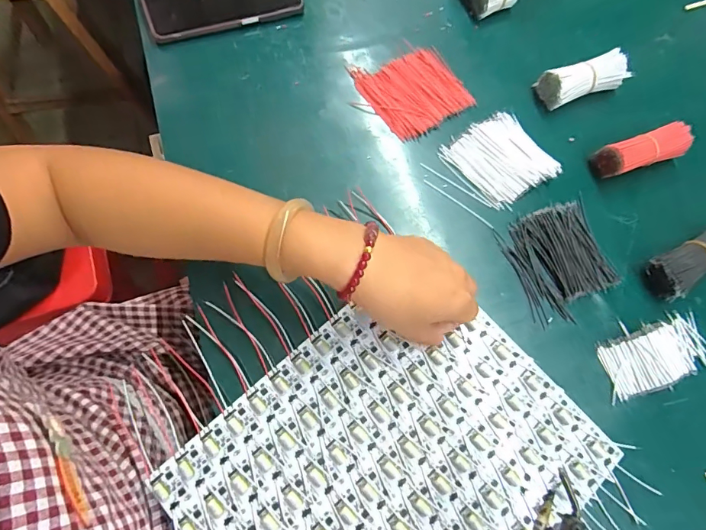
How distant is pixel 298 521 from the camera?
32.0 centimetres

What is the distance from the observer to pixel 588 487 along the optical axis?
341mm

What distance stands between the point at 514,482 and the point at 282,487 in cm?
18.2

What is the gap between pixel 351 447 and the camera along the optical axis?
33.8 cm

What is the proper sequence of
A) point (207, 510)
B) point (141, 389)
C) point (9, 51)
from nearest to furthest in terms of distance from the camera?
1. point (207, 510)
2. point (141, 389)
3. point (9, 51)

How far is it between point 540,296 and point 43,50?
147.8 centimetres

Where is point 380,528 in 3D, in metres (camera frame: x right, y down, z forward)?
(0.021, 0.199, 0.323)

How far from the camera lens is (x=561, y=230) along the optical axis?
405mm

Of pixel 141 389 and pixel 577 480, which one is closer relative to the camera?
pixel 577 480

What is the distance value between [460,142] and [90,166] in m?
0.33

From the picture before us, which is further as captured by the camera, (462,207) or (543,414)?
(462,207)

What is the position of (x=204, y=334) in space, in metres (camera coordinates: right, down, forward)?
(-0.124, 0.058, 0.357)

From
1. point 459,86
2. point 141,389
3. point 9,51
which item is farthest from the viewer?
point 9,51

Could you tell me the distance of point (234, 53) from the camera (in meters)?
0.45

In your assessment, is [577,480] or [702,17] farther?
[702,17]

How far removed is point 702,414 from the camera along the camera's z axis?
14.45 inches

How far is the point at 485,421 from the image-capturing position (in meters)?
0.35

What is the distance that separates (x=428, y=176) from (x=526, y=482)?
0.926 ft

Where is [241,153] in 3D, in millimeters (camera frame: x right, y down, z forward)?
(-109, -109, 418)

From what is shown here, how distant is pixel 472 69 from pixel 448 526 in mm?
441

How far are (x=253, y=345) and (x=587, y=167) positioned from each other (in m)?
0.37

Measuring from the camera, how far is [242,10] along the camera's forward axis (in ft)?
1.51

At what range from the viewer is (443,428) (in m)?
0.35
